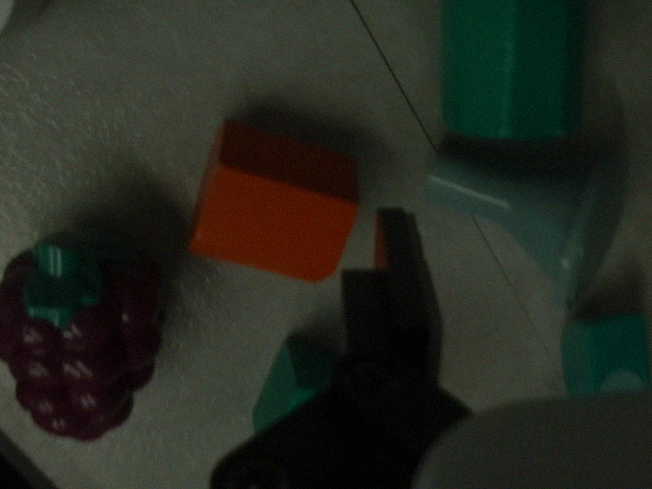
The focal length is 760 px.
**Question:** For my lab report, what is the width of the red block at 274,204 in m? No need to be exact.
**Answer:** 0.04 m

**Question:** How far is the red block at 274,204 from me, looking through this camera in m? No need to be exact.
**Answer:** 0.20 m

